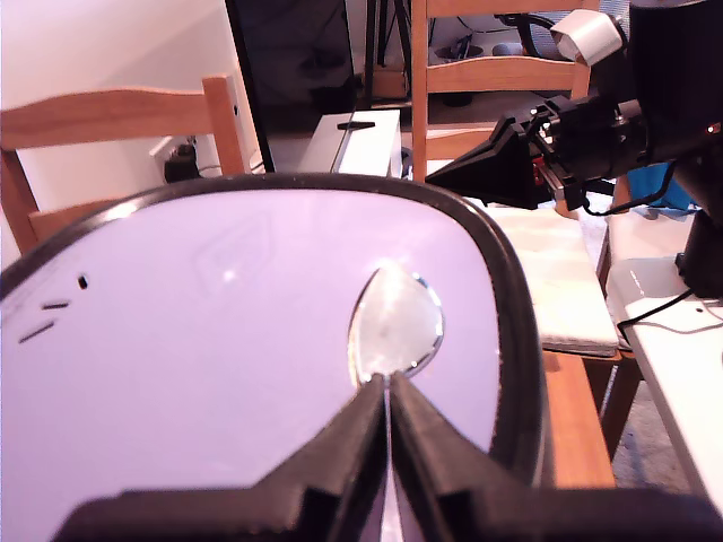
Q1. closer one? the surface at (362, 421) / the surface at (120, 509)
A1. The surface at (120, 509).

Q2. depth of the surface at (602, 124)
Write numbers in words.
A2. Thirty-eight centimetres.

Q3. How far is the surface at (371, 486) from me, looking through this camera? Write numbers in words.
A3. Ten centimetres.

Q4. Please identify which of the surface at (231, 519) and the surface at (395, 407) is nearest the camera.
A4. The surface at (231, 519).

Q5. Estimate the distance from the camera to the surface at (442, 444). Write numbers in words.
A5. Nine centimetres.

